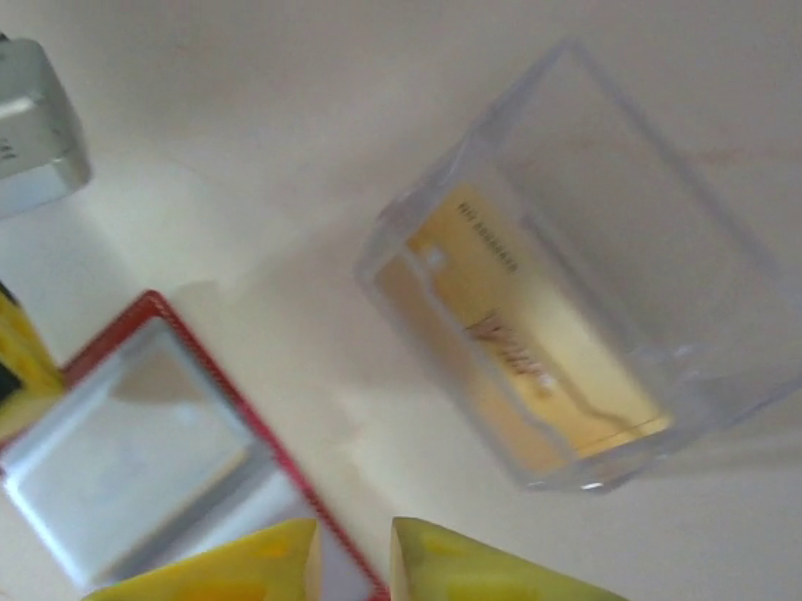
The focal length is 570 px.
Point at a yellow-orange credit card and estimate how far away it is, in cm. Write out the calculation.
Location: (525, 341)
Opposite edges: (434, 211), (623, 443)
Apparent span = sqrt((623 - 434)^2 + (443 - 211)^2) = 299 px
Real span ≈ 8.8 cm
Depth = focal length * real span / apparent span = 570 * 8.8 / 299 = 16.8 cm
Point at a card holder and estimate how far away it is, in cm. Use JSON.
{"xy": [150, 446], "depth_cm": 21.4}
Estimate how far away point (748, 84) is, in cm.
19.0
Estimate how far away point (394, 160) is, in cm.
21.0
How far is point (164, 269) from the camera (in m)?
0.226
